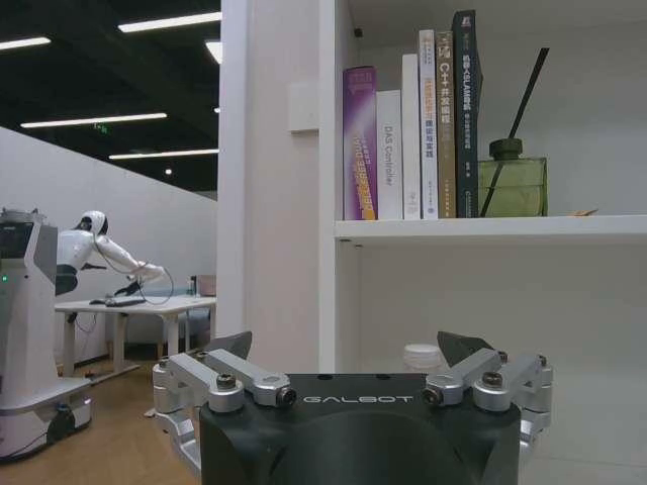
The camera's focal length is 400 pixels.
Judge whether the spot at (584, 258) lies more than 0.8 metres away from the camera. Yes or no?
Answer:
No
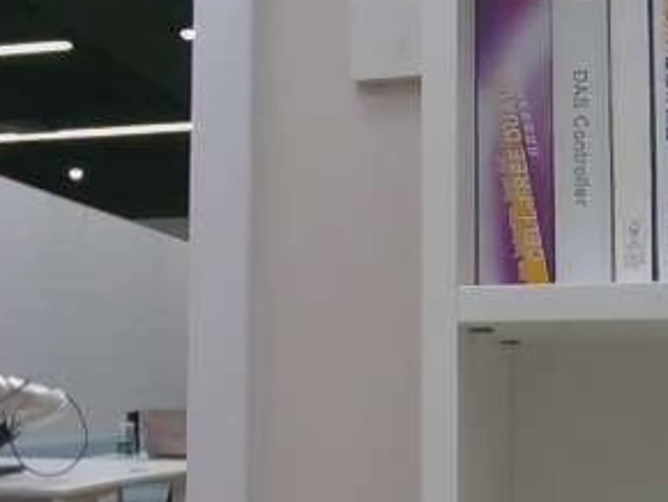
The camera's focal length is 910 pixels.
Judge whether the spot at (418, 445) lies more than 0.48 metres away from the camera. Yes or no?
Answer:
Yes
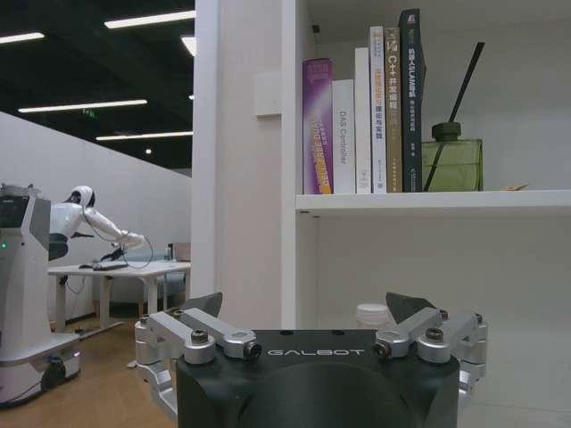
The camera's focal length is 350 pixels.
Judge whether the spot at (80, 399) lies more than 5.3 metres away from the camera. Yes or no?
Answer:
No
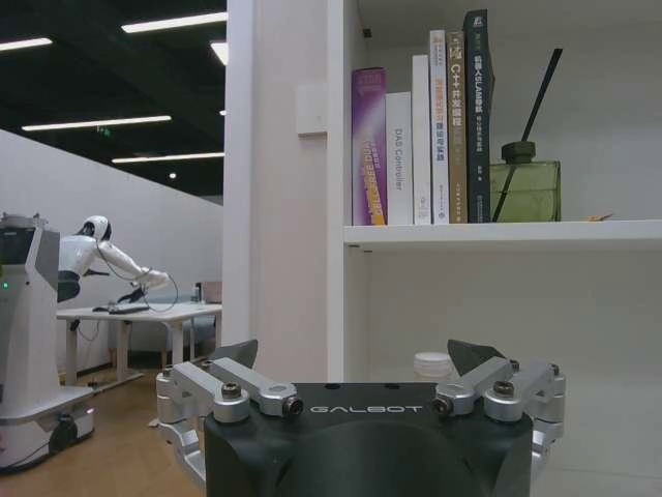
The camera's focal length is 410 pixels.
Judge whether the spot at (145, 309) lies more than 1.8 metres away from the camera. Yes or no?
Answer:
Yes
